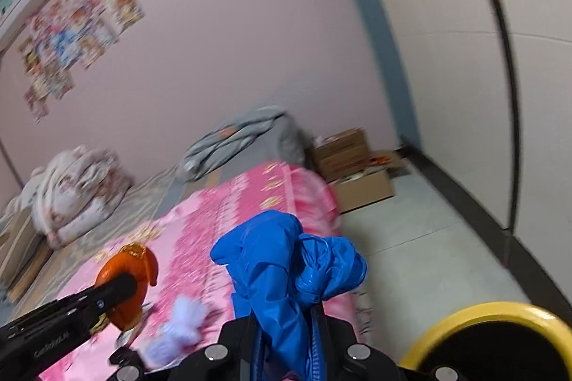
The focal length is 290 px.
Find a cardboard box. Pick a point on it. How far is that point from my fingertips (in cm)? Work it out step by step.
Where the fingertips would meet: at (290, 302), depth ≈ 12.9 cm
Cardboard box: at (366, 190), depth ≈ 152.6 cm
Forward = object depth - fingertip depth = 152.6 - 12.9 = 139.7 cm
Right of the fingertips ≈ 42.1 cm
Down from the fingertips ≈ -21.0 cm
Total distance = √(forward² + right² + down²) = √(139.7² + 42.1² + (-21.0)²) = 147.4 cm
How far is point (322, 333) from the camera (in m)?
0.09
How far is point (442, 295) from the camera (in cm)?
93.0
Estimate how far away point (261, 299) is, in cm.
9.7
